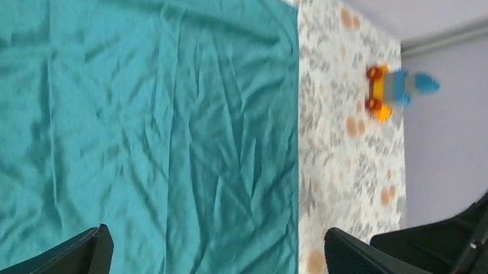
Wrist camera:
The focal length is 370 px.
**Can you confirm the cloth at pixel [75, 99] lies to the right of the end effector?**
No

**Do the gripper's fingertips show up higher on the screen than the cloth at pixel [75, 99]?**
No.

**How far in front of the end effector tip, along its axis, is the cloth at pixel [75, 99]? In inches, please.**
The approach depth from the fingertips to the cloth at pixel [75, 99] is about 7.4 inches.

